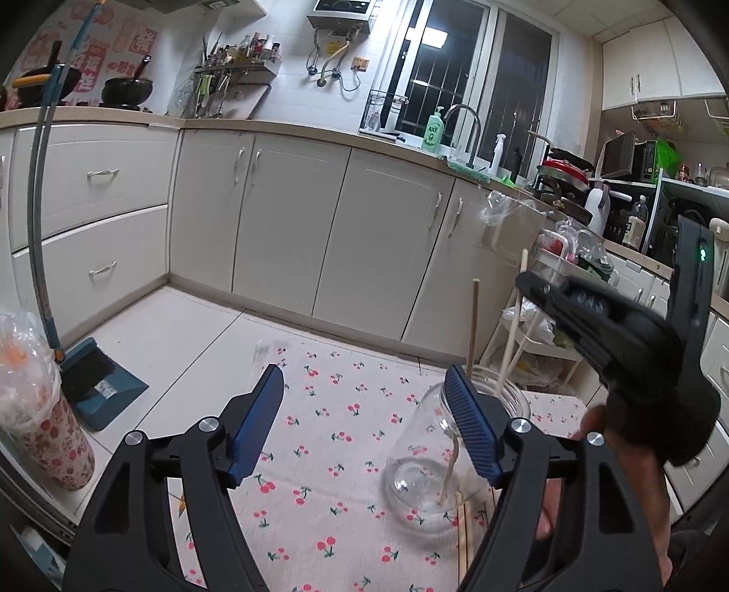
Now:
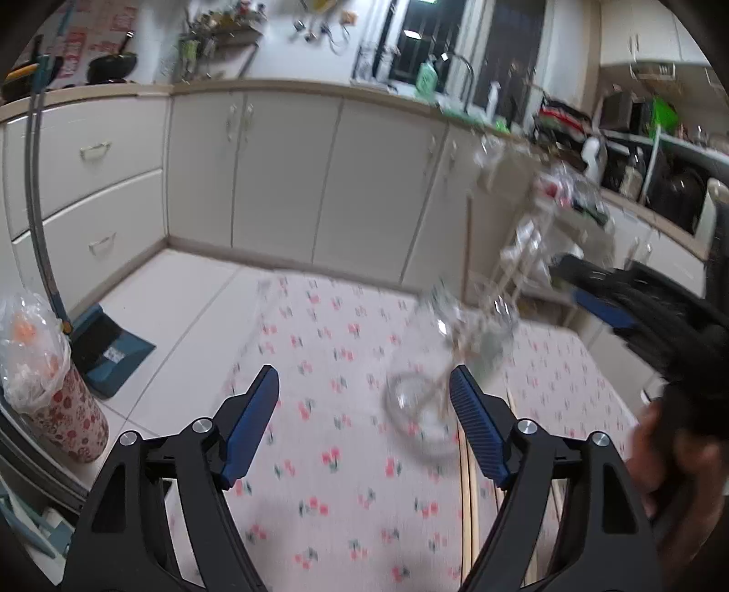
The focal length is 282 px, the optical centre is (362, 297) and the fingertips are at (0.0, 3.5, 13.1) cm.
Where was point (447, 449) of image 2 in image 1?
[445, 533]
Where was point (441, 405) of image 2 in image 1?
[441, 490]
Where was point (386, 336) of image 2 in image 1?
[386, 417]
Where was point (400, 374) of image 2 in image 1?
[400, 458]
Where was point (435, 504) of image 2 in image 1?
[431, 589]
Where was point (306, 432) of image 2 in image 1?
[300, 518]
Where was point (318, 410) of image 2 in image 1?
[313, 496]
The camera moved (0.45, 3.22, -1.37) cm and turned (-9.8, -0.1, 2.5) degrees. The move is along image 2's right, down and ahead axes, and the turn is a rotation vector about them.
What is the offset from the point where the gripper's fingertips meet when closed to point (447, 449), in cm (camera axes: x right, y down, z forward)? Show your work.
In image 1: (445, 533)
Lens distortion: too large to triangulate
Depth by eye ≈ 20.5 cm
Right of the camera ≈ 7.1 cm
Down from the camera ≈ 12.8 cm
Offset = (right, down, depth) − fingertips = (7.1, 12.8, 20.5) − (0.0, 3.5, 13.1) = (7.1, 9.3, 7.4) cm
Between the fingers? no
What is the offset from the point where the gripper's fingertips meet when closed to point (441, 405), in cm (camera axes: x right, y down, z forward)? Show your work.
In image 1: (441, 490)
Lens distortion: too large to triangulate
Depth by eye ≈ 22.1 cm
Right of the camera ≈ 6.7 cm
Down from the camera ≈ 9.2 cm
Offset = (right, down, depth) − fingertips = (6.7, 9.2, 22.1) − (0.0, 3.5, 13.1) = (6.7, 5.7, 9.0) cm
Between the fingers? no
